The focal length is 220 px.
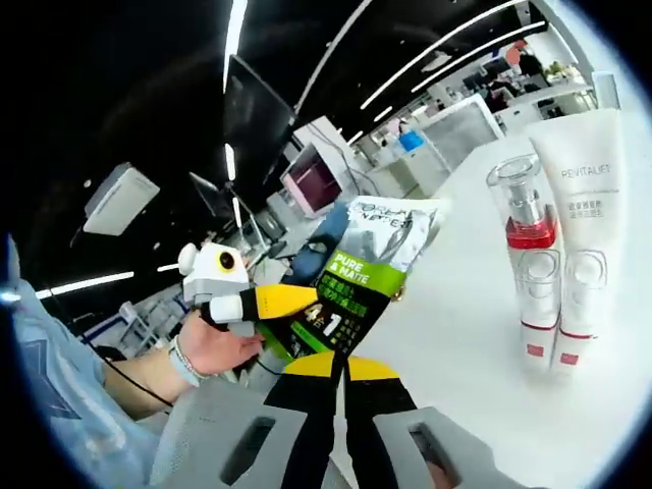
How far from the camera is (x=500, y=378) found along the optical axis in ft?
0.429

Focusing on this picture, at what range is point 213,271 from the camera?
20.5 cm

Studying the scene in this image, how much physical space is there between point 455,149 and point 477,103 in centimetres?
31.8

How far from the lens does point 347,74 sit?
2827mm

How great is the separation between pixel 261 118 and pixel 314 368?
27.73 inches

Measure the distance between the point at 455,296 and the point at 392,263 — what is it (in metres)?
0.191

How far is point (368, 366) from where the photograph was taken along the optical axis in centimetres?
8.7

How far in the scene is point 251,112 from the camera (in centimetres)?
54.6

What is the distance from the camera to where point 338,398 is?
237 mm

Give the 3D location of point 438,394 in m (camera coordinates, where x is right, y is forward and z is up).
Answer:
(0.097, 0.164, -0.138)

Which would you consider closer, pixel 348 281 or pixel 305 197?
pixel 348 281

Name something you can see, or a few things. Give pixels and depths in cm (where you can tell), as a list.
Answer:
- white counter (458, 336): 20.6 cm
- clear red-banded pump bottle (525, 260)

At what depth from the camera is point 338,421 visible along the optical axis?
0.667 ft

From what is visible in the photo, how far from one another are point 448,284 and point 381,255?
0.693 ft

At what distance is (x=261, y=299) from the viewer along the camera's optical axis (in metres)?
0.154

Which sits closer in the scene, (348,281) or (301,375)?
(301,375)

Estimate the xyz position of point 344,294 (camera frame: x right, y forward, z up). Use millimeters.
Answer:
(3, 141, -27)
